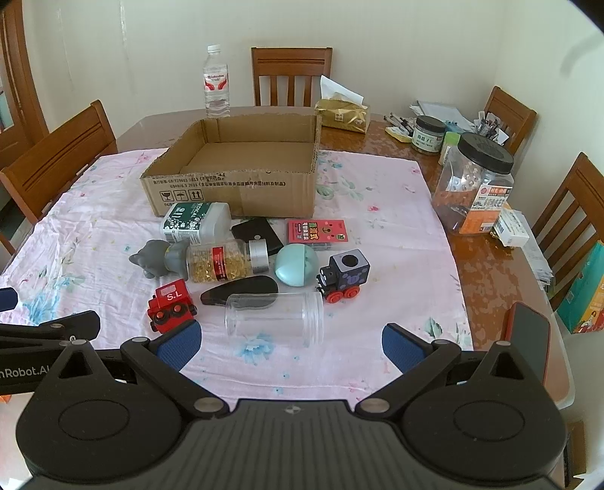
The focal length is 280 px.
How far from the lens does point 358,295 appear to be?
0.31m

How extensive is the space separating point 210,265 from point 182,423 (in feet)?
0.85

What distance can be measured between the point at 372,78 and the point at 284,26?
1.677 feet

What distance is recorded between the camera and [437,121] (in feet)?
1.73

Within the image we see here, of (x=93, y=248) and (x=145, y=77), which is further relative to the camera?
(x=145, y=77)

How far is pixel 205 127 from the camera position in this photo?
52.5 cm

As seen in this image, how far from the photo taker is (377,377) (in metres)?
0.25

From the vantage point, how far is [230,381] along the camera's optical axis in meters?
0.25

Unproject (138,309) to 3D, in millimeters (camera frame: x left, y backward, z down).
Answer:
(182, -295, 61)

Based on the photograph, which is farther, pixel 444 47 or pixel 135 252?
pixel 444 47

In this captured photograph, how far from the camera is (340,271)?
275 millimetres

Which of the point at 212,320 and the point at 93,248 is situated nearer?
the point at 212,320

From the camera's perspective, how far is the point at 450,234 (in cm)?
38.5

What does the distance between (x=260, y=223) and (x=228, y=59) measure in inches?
48.99

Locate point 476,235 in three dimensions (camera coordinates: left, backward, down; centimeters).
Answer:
(-29.8, -38.5, -3.6)

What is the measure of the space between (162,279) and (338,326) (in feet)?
0.72

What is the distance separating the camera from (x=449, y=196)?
374mm

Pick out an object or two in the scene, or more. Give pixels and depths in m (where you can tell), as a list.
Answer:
- mint oval case (296, 270): 0.312 m
- red card pack (315, 231): 0.369 m
- counter (486, 264): 0.345 m
- clear empty jar (276, 319)
- black toy engine (343, 277): 0.278 m
